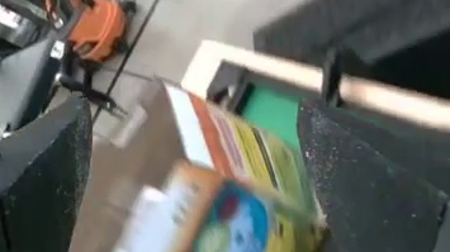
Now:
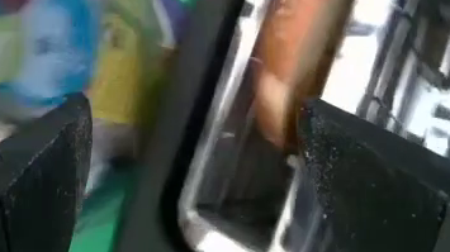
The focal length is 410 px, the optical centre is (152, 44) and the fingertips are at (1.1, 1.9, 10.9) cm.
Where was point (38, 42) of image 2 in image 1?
[236, 238]
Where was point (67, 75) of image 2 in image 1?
out of view
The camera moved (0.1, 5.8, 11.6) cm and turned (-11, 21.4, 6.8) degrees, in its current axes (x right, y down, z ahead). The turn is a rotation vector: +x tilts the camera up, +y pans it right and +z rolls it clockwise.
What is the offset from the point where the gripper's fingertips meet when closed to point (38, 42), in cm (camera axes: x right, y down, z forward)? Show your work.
In image 1: (236, 238)
Lens distortion: small
Corrected for the turn = (236, 238) rotated by (11, -21.4, -6.8) degrees = (97, 145)
Parallax in y = 145 - 42 = 103 px
Pixels from centre = 145 - 44 = 101 px
Depth = (focal length * move down - pixels from centre * move ahead) / parallax = (410 * 5.8 - 101 * 11.6) / 103 = (2378 - 1171.6) / 103 = 1206.4 / 103 = 11.7 cm
Right of the camera = (x - centre x) * depth / focal length = (38 - 152) * 11.7 / 410 = -3.3 cm
Down from the camera = (y - centre y) * depth / focal length = (42 - 44) * 11.7 / 410 = -0.1 cm
From the fingertips = (right, down, depth) - fingertips = (-3.3, -0.1, 11.7) - (1.1, 1.9, 10.9) = (-4.4, -2.0, 0.8) cm
Between the fingers? maybe
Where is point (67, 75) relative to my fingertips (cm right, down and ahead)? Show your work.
In image 1: out of view, so can't triangulate
Depth ~ 13.4 cm
Right of the camera = (x - centre x) * depth / focal length = (67 - 152) * 13.4 / 410 = -2.8 cm
Down from the camera = (y - centre y) * depth / focal length = (75 - 44) * 13.4 / 410 = 1.0 cm
From the fingertips = (right, down, depth) - fingertips = (-2.8, 1.0, 13.4) - (1.1, 1.9, 10.9) = (-3.9, -0.9, 2.5) cm
Between the fingers? no
